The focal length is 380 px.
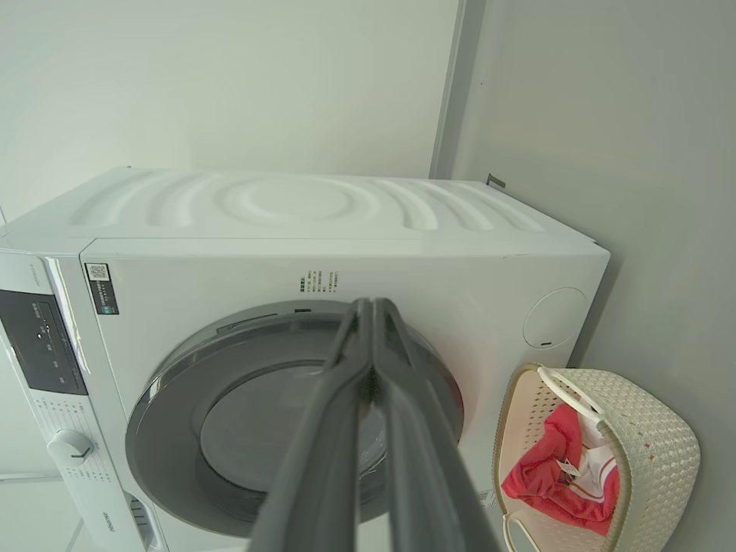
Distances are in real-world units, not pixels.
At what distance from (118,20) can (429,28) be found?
2.069 ft

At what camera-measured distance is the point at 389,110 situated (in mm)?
877

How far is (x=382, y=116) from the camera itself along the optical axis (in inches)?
34.64

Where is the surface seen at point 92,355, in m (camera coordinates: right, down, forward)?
(-0.288, 0.083, 0.382)

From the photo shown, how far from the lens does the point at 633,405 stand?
0.395 m

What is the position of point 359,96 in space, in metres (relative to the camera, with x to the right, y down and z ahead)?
(-0.018, -0.404, 0.849)

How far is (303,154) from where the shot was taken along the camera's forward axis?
877 mm

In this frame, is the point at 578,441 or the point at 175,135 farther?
the point at 175,135

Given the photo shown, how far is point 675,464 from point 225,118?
0.924m

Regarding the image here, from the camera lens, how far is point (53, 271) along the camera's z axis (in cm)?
34.1

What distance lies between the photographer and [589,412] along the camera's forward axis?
14.98 inches

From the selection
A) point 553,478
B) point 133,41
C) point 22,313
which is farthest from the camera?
point 133,41

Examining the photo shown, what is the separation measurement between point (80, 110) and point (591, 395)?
0.993 meters

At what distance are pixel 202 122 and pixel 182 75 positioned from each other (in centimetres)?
9.4

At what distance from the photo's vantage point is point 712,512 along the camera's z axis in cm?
38.1

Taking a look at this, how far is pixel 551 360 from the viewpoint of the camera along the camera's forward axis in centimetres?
52.7

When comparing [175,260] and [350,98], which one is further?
[350,98]

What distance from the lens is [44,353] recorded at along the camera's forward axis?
0.378 m

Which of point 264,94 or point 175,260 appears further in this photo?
point 264,94

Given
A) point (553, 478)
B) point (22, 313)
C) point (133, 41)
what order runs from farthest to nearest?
point (133, 41) → point (553, 478) → point (22, 313)

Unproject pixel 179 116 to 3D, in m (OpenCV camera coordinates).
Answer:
(-0.398, -0.339, 0.782)

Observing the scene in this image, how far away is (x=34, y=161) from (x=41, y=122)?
0.273ft

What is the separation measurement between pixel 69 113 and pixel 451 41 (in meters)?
0.824
